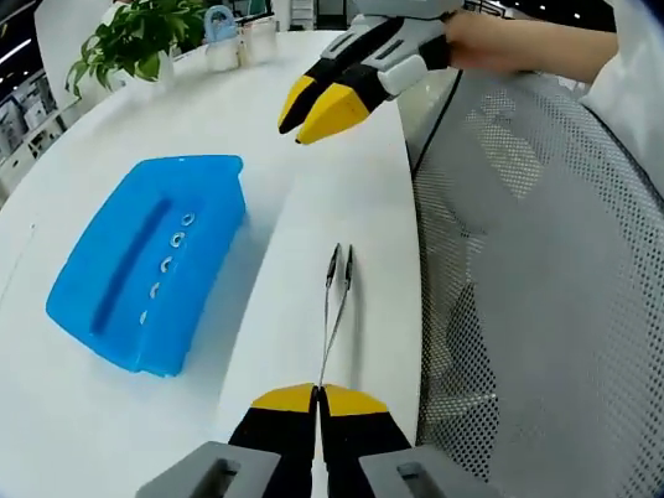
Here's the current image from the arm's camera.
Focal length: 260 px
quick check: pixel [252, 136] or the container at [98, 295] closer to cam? the container at [98, 295]
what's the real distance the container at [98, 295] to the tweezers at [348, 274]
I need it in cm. approx. 21.1 cm
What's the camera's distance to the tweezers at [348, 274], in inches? approx. 7.2 in
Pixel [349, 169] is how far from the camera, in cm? approx. 26.0 cm
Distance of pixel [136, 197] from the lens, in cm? approx. 19.2 cm
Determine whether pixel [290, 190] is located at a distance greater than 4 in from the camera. yes
